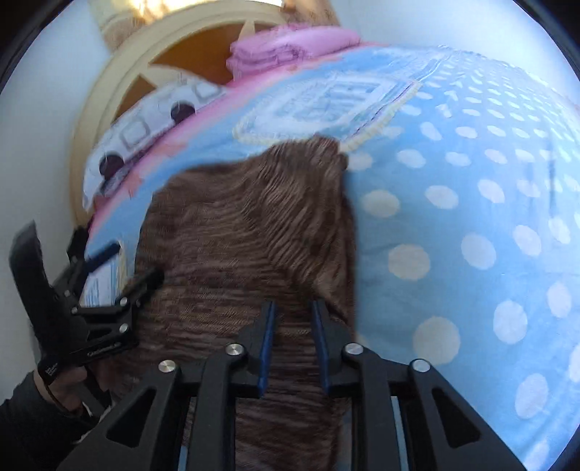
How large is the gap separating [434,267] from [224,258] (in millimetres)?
138

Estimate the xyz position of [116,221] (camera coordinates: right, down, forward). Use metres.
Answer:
(-0.325, -0.051, 0.317)

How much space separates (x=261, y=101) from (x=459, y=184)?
0.426 m

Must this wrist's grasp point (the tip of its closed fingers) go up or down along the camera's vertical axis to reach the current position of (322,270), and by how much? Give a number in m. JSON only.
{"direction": "up", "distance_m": 0.025}

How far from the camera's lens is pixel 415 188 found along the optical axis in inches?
6.30

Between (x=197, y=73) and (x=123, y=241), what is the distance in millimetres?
917

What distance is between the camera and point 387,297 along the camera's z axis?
122mm

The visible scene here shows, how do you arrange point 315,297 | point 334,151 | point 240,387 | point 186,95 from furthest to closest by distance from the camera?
point 186,95 → point 334,151 → point 315,297 → point 240,387

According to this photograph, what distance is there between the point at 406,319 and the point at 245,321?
0.091m

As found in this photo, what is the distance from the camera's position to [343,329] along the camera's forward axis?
3.48 inches

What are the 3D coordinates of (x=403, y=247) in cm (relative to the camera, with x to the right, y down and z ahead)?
(7.5, -0.1, 13.7)

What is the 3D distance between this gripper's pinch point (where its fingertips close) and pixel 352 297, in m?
0.035

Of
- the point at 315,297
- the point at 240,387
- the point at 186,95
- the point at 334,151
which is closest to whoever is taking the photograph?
the point at 240,387

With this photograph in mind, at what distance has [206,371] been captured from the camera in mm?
63

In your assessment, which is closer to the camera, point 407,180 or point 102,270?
point 407,180

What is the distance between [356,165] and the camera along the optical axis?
0.192 metres

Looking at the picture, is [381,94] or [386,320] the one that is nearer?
[386,320]

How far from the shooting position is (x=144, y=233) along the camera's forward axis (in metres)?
0.177

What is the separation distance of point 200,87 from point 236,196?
633 mm

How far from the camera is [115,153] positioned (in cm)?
42.3

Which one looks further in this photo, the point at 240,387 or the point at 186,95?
the point at 186,95

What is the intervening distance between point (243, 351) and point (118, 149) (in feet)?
2.160

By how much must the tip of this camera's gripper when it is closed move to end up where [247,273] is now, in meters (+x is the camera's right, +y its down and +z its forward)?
(-0.028, -0.022, 0.003)

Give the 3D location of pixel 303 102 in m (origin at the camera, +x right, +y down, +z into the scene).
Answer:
(0.020, -0.256, 0.329)

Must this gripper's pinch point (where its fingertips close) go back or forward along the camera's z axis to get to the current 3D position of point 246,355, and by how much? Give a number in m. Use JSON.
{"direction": "back", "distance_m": 0.056}

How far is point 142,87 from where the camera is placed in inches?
22.66

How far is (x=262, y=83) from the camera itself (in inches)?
20.07
